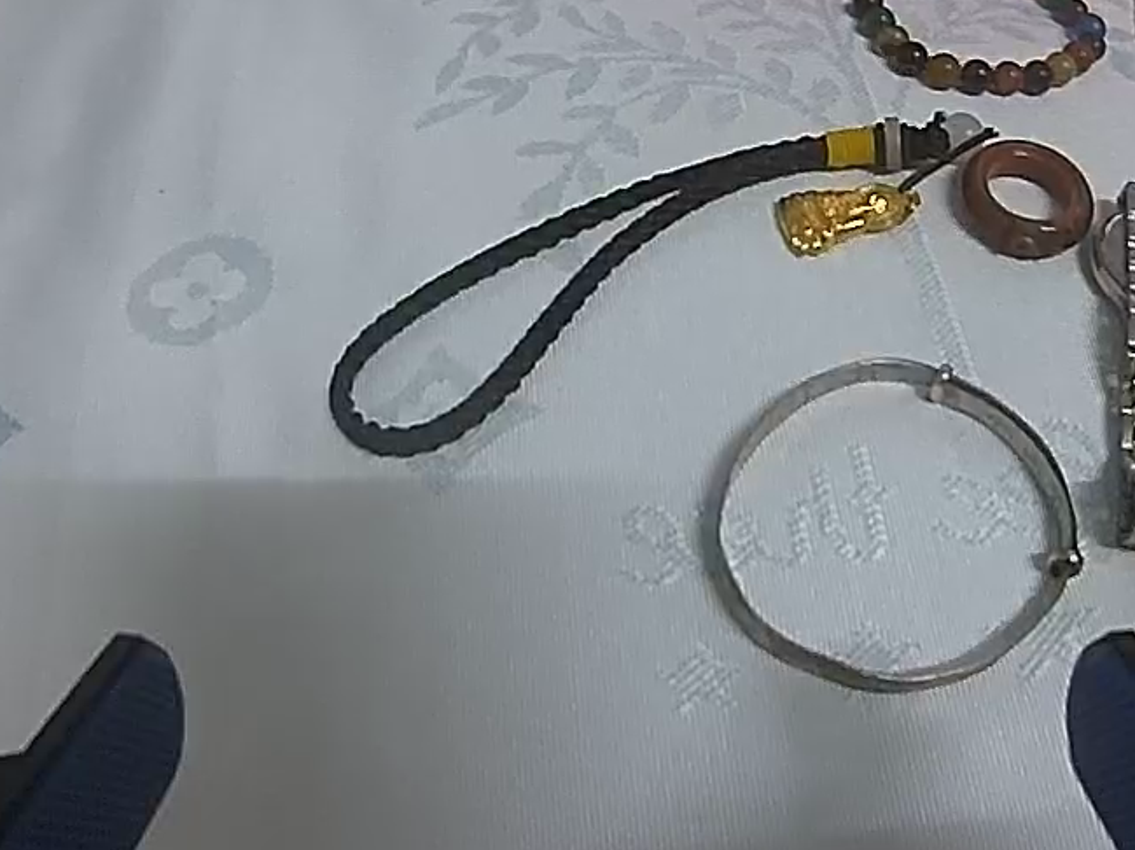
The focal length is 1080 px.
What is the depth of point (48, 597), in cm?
17.6
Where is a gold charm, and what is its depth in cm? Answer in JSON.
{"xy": [819, 217], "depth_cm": 21.7}
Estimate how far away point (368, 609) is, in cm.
17.3
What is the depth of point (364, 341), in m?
0.20
